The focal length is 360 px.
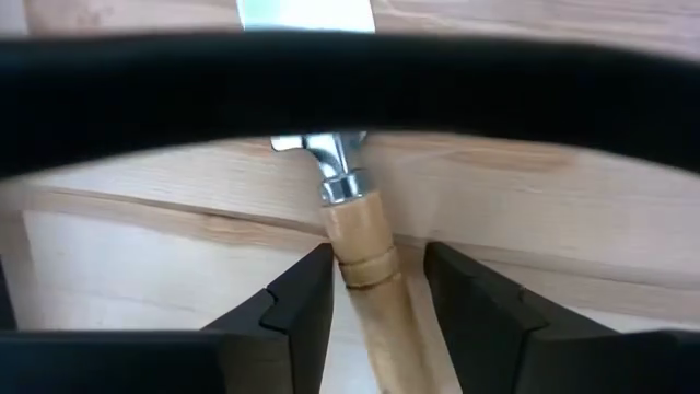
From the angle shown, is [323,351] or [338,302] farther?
[338,302]

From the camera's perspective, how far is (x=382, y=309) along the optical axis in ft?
0.344

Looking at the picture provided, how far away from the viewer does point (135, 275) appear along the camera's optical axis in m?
0.129

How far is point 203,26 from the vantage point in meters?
0.095

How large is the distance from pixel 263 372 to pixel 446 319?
2.24 inches

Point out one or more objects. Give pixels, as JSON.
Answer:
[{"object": "dark bar", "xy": [350, 99]}]

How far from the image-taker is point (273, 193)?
0.369ft

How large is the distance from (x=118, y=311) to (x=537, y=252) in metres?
0.154

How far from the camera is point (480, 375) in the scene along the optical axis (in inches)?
2.89

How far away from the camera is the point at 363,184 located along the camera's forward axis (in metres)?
0.100

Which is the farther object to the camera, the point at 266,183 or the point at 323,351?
the point at 266,183

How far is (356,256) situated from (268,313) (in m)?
0.041

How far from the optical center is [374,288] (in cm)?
10.3

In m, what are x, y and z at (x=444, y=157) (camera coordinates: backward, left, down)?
(-0.104, -0.027, -0.013)

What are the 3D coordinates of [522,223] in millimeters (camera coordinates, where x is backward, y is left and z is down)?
(-110, -53, 7)

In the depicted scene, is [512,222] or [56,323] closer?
[512,222]

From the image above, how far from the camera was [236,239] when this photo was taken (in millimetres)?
120

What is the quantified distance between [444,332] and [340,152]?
0.056 m
